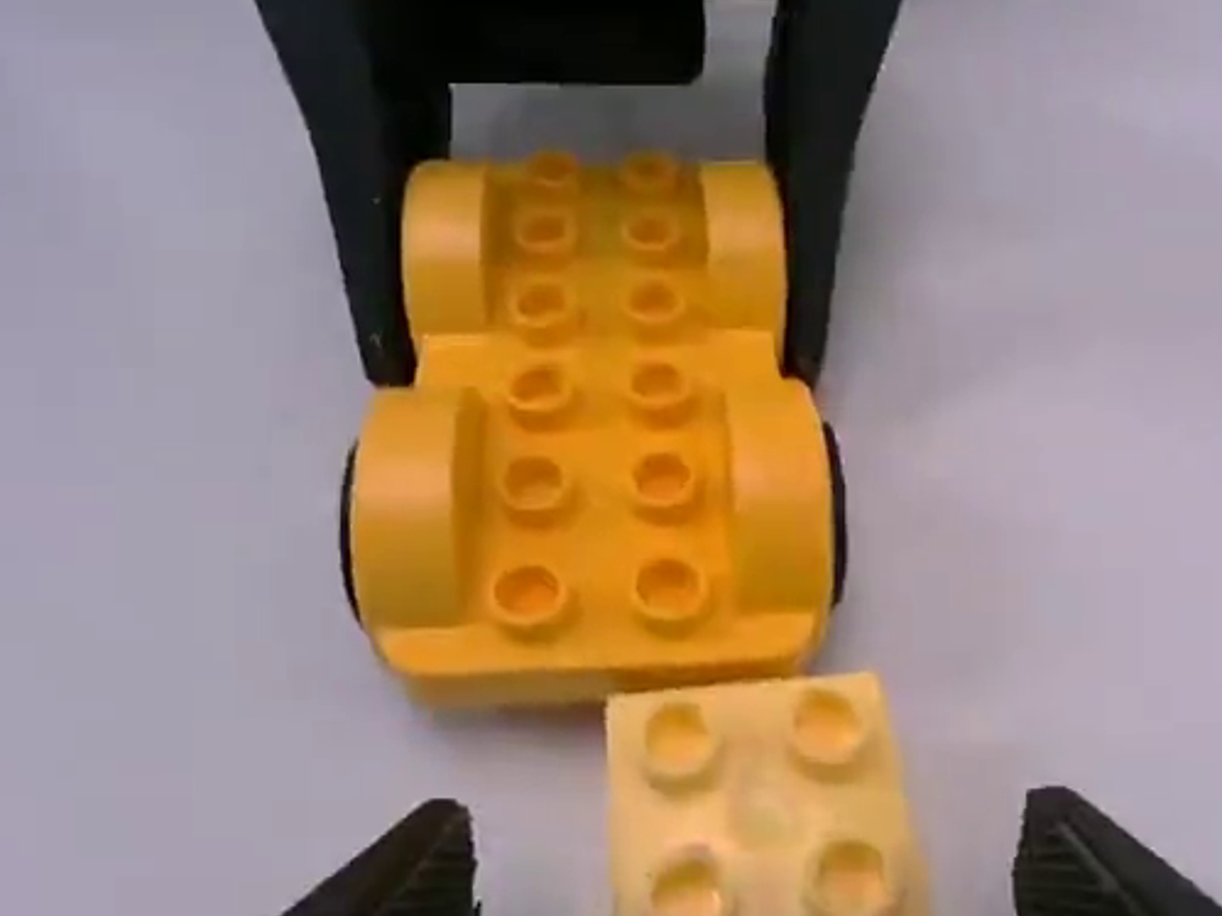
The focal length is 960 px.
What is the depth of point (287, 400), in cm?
16.3
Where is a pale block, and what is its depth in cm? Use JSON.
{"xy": [770, 880], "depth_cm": 9.4}
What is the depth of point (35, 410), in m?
0.160
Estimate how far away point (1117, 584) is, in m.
0.145
